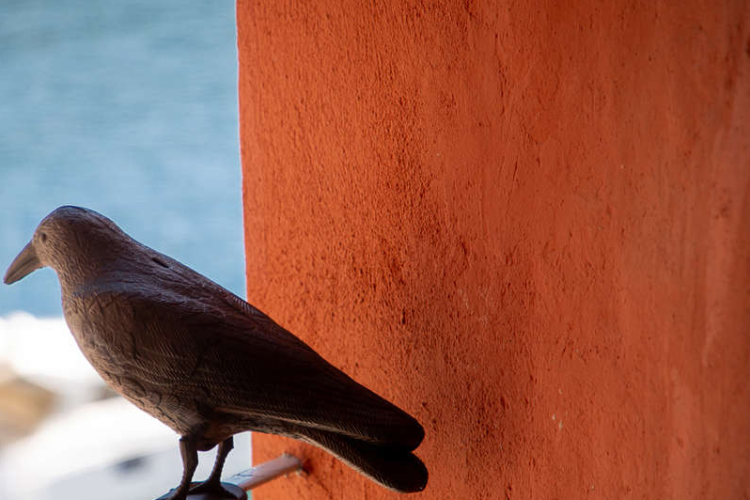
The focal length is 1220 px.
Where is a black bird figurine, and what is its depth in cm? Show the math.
Position in the image: (207, 365)
Edge pixels: (24, 246), (416, 490)
Size in pixels = √((416 − 24)² + (490 − 246)²) = 462 px
Physical size ≈ 35.0 cm
Depth = focal length × physical size ÷ size in pixels = 1220 × 35.0 ÷ 462 = 92.4 cm
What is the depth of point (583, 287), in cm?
90.8
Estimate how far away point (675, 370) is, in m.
0.848
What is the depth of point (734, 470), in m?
0.814
